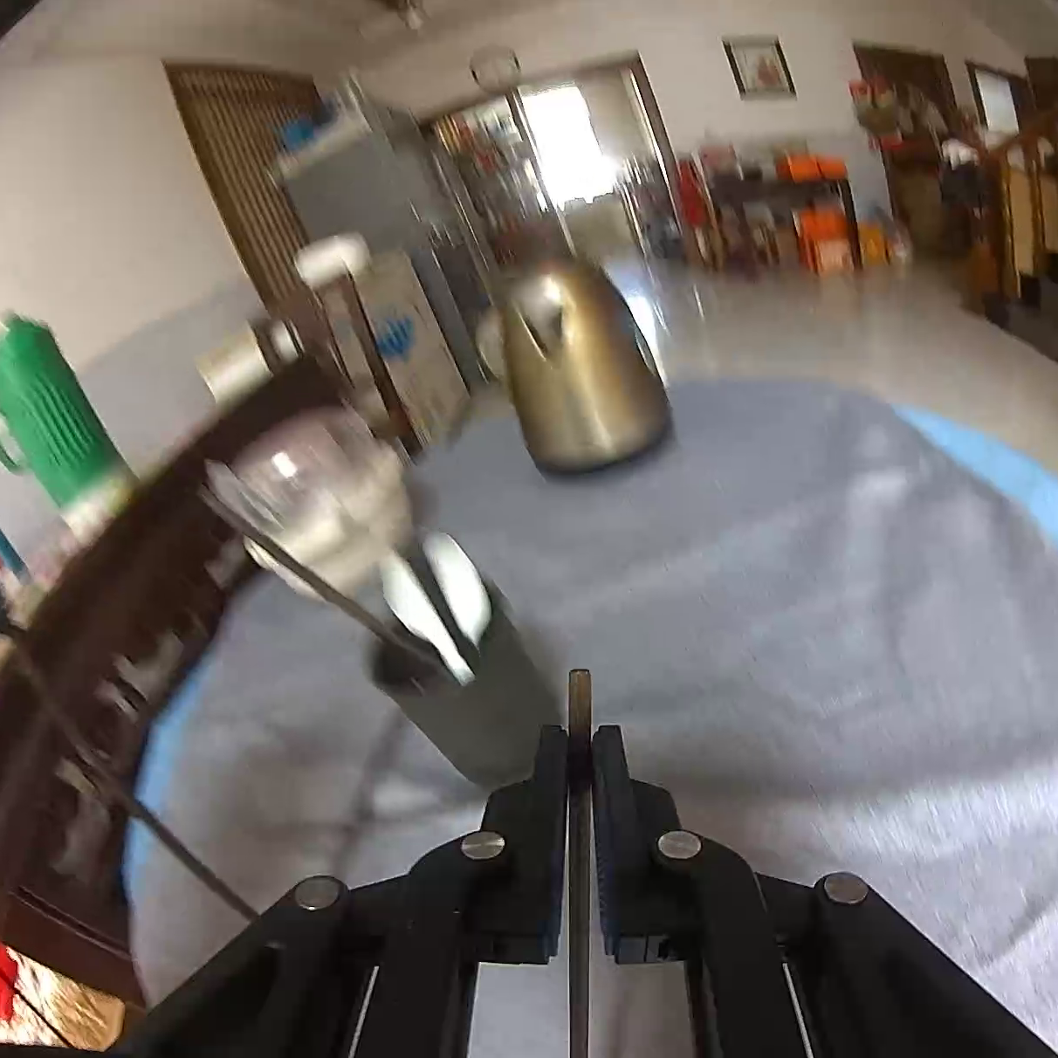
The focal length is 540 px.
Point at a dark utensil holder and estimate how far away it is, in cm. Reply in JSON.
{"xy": [484, 723], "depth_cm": 27.8}
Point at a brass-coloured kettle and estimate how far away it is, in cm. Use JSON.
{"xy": [581, 376], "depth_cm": 46.6}
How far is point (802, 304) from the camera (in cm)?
256.1
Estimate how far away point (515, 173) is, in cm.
327.2
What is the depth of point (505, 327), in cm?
47.7
